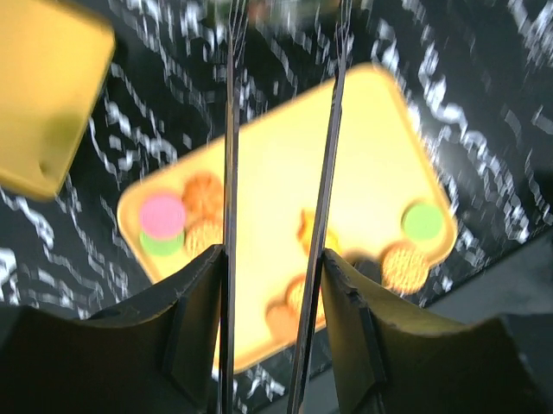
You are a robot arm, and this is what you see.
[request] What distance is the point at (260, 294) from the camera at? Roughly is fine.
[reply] ~36 centimetres
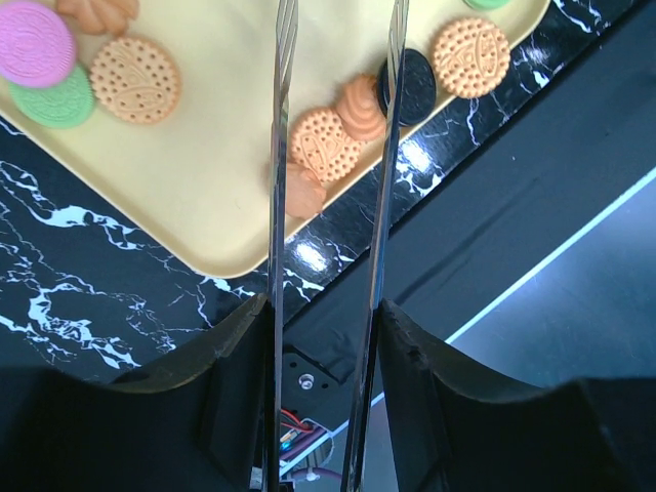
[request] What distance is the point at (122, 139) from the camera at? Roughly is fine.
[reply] ~25 centimetres
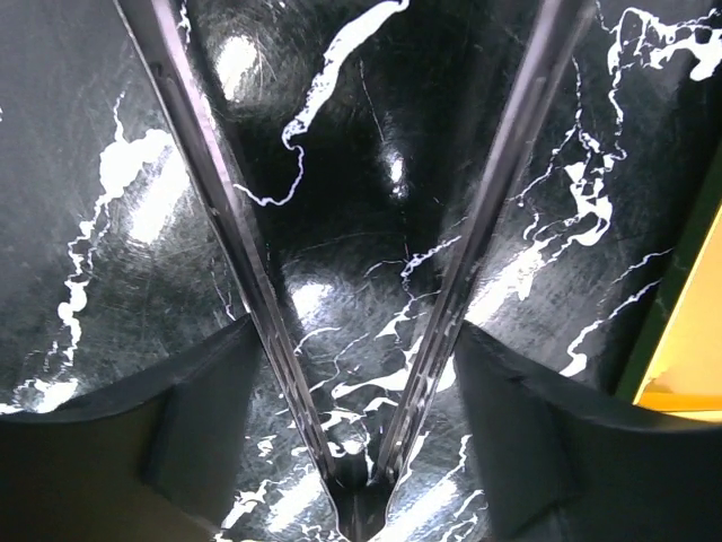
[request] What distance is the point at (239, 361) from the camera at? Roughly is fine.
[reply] ~13 centimetres
